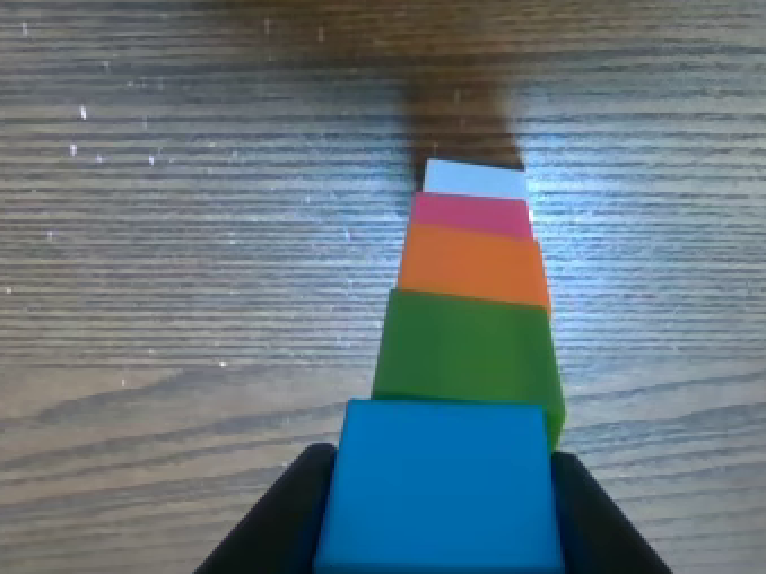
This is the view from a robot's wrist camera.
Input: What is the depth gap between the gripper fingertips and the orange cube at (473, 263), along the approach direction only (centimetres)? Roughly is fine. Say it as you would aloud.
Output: Four centimetres.
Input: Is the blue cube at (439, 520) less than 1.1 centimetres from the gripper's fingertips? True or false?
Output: False.
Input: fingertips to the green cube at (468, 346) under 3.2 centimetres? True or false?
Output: True.
